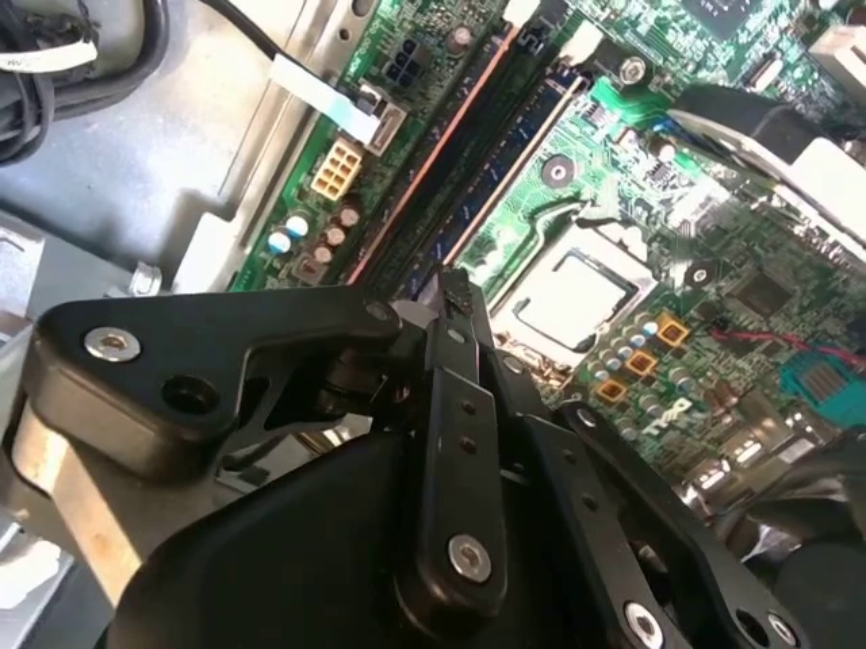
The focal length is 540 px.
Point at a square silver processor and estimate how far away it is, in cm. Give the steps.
Pixel: (585, 284)
Endpoints: (524, 344), (620, 248)
Size in pixels = sqrt((620 - 524)^2 + (344 - 248)^2) = 136 px
Physical size: about 5.5 cm
Distance from the camera = focal length * physical size / size in pixels = 540 * 5.5 / 136 = 21.8 cm
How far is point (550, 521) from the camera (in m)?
0.080
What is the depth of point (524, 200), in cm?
19.7
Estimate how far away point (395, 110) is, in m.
0.173
